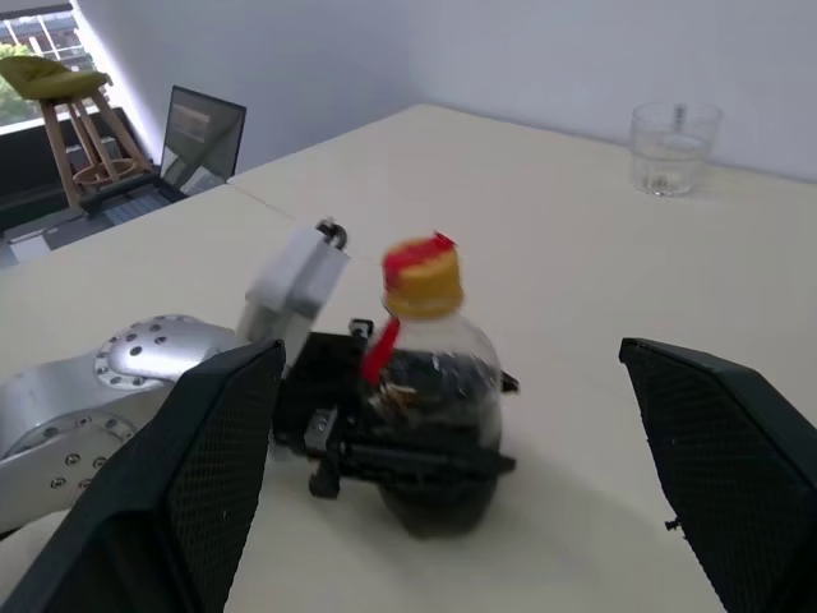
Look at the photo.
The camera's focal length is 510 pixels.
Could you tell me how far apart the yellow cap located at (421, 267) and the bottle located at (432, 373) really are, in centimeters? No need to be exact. 5 cm
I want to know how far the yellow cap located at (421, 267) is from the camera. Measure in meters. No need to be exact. 0.19 m
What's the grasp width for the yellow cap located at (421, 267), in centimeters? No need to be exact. 3 cm
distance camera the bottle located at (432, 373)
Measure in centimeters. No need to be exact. 21 cm
